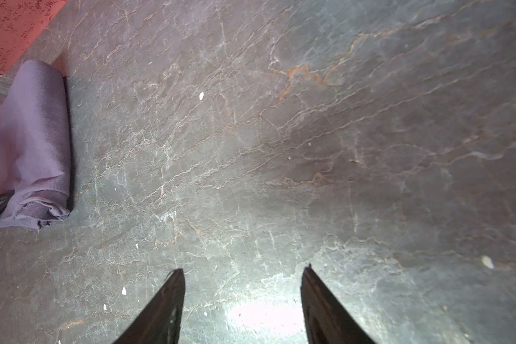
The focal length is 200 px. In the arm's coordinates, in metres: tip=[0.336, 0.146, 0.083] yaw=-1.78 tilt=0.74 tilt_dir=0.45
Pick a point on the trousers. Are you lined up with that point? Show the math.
Trousers: pixel (31, 135)
Where the gripper would land, going straight down: (284, 246)
Offset right in the picture ≈ -0.414 m
Offset up in the picture ≈ 0.125 m
Picture right, in the arm's axes = (cos(yaw), sin(yaw)) = (cos(-1.78), sin(-1.78)) = (-0.208, -0.978)
Picture up, in the arm's axes = (-sin(yaw), cos(yaw)) = (0.978, -0.208)
Move = offset right * picture right + offset up * picture up = -0.414 * (-0.208, -0.978) + 0.125 * (0.978, -0.208) = (0.208, 0.379) m
Goal = tip + move = (0.336, 0.146) + (0.208, 0.379) = (0.544, 0.525) m
Length of the move = sqrt(0.208^2 + 0.379^2) = 0.432 m
Lined up (within 0.02 m)? 0.432 >= 0.02, so no
